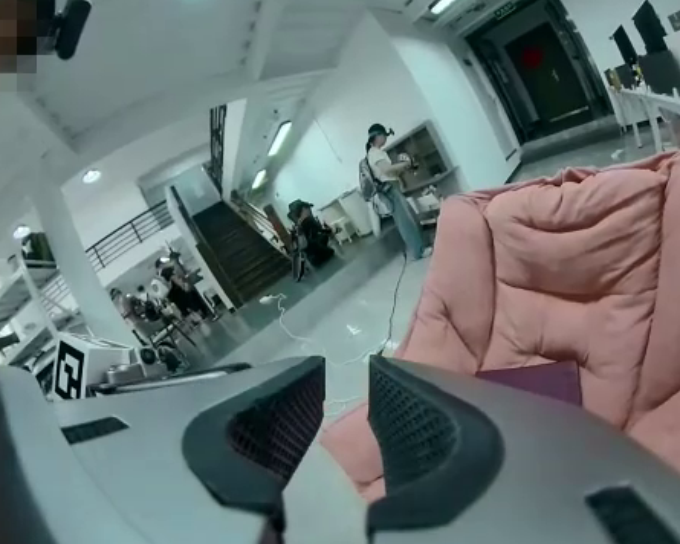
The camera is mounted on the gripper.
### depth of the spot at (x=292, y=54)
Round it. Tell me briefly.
Maybe 7 ft.

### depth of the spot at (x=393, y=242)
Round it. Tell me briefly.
Maybe 11 ft.

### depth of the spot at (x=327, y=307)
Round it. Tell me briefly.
Maybe 9 ft.

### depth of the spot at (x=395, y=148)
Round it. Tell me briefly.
Maybe 9 ft.

